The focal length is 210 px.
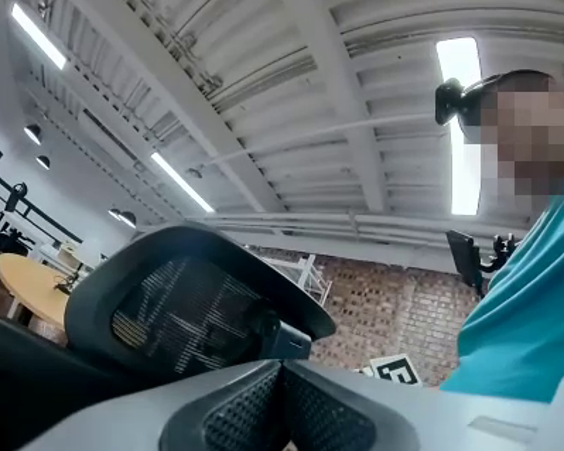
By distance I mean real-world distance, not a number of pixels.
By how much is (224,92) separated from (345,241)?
271.4 centimetres

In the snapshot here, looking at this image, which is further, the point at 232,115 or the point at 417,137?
the point at 232,115

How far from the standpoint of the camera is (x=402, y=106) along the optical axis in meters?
1.830

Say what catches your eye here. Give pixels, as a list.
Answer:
- backrest (173, 306)

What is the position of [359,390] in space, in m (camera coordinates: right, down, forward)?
(0.029, 0.061, 0.063)

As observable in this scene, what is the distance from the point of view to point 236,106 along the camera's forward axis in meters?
2.594

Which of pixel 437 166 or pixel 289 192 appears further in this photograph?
pixel 289 192

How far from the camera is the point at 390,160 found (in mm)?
2296

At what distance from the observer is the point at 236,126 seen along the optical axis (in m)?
2.844

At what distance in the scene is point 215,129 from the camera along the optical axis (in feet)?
9.171

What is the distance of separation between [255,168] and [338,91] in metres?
1.774

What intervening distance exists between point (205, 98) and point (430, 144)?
108.55 inches

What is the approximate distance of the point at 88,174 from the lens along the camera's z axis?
3784 mm

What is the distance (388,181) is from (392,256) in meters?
1.058

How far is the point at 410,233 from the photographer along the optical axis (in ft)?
8.307

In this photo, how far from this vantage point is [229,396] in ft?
0.206

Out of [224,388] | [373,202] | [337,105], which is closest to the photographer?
[224,388]

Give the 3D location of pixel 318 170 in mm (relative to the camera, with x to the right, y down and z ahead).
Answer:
(491, -749, 2858)
